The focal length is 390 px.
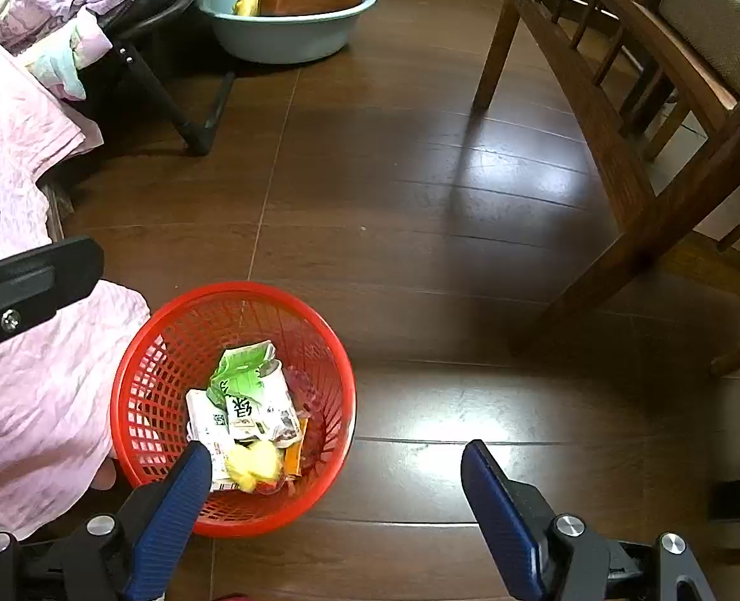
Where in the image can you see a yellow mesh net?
[256, 461]

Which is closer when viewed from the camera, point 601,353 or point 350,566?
point 350,566

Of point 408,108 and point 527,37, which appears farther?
point 527,37

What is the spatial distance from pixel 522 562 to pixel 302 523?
39.8 centimetres

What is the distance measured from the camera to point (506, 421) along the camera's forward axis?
461mm

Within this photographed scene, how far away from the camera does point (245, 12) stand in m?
0.618

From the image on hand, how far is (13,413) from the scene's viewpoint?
150 millimetres

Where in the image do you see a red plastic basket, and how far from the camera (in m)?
(234,289), 0.315 m

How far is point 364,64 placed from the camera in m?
0.761

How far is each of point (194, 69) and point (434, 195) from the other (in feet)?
2.113

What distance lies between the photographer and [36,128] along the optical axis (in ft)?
1.225

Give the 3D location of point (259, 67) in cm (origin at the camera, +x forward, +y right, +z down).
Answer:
(74.3, -23.1, -52.6)

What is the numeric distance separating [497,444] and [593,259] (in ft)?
1.158

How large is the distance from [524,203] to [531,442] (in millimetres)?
380

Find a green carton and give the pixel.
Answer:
[244, 371]

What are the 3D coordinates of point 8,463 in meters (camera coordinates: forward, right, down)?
(0.139, -0.206, 0.087)

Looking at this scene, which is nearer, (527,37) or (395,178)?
(395,178)

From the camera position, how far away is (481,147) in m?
0.664

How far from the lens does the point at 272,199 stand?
1.909ft

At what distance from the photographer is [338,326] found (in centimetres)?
50.1
